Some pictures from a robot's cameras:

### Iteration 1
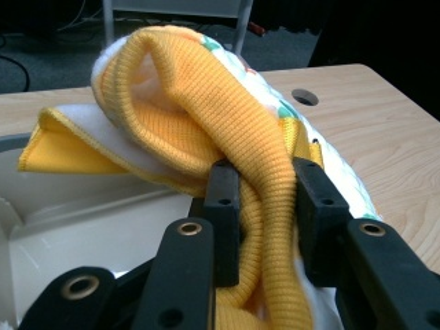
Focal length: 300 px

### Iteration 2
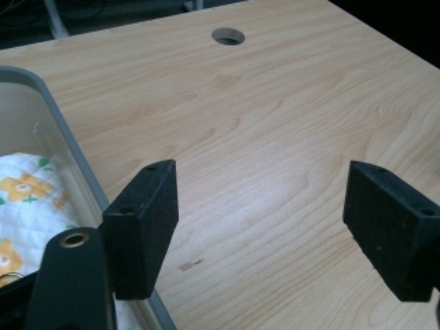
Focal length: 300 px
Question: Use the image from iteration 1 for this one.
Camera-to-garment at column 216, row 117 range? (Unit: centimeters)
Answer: approximately 9.3cm

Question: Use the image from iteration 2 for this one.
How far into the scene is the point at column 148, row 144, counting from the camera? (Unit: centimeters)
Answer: approximately 30.1cm

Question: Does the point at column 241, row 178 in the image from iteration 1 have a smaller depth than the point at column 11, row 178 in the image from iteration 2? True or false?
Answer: true

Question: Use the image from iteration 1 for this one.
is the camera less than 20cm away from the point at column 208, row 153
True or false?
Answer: true

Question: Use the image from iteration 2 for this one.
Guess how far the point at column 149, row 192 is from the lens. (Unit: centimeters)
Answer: approximately 8.0cm

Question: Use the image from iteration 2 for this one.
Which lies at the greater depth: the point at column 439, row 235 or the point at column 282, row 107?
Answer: the point at column 282, row 107

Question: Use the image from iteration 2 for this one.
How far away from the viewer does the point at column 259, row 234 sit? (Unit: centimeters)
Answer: approximately 25.2cm

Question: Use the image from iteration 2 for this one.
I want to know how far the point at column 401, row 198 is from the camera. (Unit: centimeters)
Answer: approximately 7.3cm

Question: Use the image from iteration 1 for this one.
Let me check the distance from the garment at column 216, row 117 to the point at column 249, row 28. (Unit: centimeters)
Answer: approximately 236.0cm

